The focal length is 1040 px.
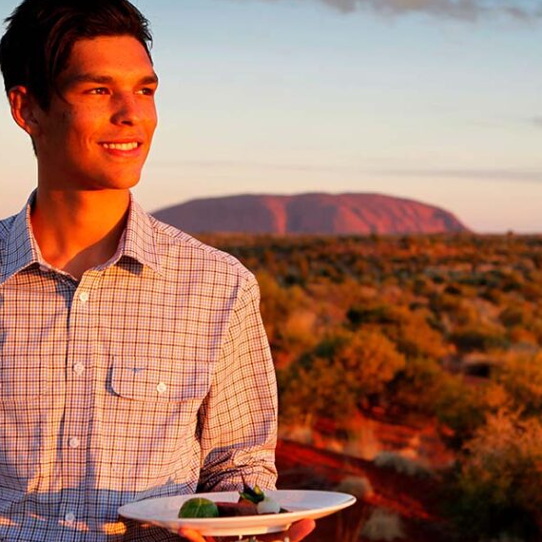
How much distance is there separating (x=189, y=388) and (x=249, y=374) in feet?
0.66

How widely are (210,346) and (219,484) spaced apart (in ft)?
1.13

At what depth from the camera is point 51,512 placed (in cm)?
226

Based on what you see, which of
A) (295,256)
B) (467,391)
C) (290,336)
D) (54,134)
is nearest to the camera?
(54,134)

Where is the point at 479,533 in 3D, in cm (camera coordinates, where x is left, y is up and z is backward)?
(-190, -239, -940)

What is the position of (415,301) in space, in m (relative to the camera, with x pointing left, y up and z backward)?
(-3.89, -0.84, -28.00)

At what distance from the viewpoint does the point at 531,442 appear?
9.98m

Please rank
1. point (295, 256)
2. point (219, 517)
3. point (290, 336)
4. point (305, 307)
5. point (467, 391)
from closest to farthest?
point (219, 517) → point (467, 391) → point (290, 336) → point (305, 307) → point (295, 256)

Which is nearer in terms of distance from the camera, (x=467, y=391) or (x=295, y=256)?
(x=467, y=391)

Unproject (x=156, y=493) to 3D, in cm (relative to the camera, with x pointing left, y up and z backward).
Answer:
(26, -50, -231)

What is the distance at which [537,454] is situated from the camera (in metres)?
9.84

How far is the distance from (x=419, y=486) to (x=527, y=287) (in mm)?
23387

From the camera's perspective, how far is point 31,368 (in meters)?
2.28

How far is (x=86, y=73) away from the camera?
7.49 feet

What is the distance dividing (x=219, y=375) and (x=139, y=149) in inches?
21.9

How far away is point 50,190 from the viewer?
2409 mm

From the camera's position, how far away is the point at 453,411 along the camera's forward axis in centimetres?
1229

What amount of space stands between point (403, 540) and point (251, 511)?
7.72 m

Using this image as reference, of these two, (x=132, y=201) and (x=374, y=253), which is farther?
(x=374, y=253)

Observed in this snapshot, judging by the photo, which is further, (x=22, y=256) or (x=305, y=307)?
(x=305, y=307)

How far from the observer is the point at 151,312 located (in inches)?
93.3

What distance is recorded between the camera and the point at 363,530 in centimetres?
928

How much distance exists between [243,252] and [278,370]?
3989cm
